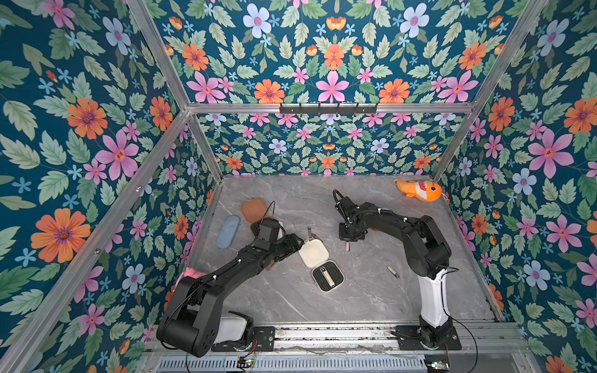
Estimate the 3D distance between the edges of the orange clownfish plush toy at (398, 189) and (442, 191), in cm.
19.1
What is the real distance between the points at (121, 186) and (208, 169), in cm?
53.5
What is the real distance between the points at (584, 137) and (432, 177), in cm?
67.4
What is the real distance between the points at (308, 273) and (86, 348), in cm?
63.8
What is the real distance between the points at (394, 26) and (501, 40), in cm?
38.2
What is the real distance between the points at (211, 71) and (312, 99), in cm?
38.8
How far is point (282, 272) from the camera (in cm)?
90.5
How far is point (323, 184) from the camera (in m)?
1.200
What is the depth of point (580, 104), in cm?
58.7
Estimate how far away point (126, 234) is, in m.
0.686
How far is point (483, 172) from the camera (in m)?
0.928
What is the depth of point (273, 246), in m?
0.749
